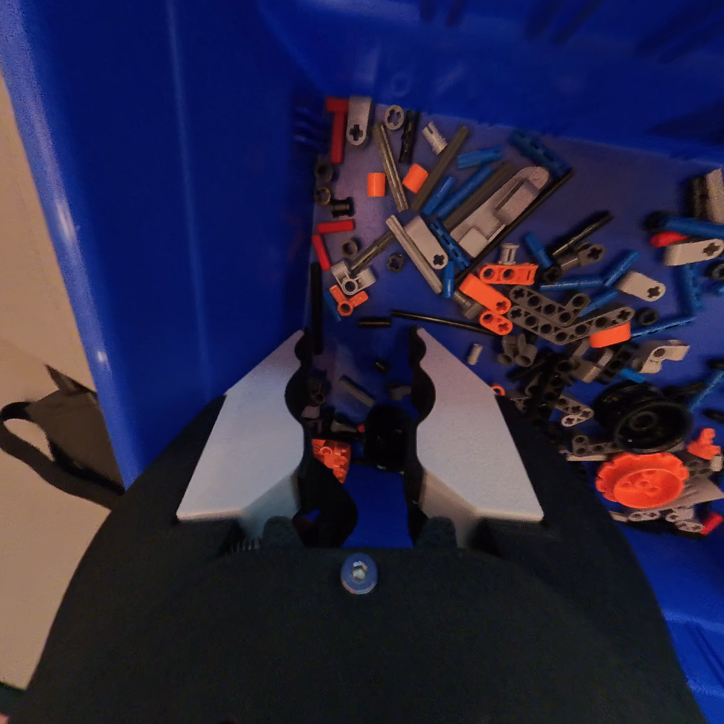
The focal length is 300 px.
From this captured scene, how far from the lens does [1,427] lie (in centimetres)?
23.3

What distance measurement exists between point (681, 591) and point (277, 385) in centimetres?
24.3

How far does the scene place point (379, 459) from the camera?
16.6 centimetres

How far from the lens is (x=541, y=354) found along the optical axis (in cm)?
14.5

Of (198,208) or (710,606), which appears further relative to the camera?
(710,606)

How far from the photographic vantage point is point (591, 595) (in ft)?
0.164

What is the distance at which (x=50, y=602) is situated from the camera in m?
0.456

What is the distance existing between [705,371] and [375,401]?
15.8 cm

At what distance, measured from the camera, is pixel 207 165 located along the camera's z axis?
0.069m

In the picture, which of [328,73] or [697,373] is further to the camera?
[697,373]

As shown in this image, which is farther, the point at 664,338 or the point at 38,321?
the point at 38,321

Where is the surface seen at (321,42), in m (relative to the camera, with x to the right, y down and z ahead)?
(-0.011, -0.087, 0.083)

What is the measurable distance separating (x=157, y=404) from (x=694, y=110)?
0.510ft

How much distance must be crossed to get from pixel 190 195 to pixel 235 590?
0.251ft

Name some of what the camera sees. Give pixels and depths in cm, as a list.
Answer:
- deep blue plastic bin (187,204): 6.6 cm

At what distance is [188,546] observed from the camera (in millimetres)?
56

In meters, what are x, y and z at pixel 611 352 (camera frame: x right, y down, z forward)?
(0.113, -0.004, 0.138)

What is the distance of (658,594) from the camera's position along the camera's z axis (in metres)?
0.162
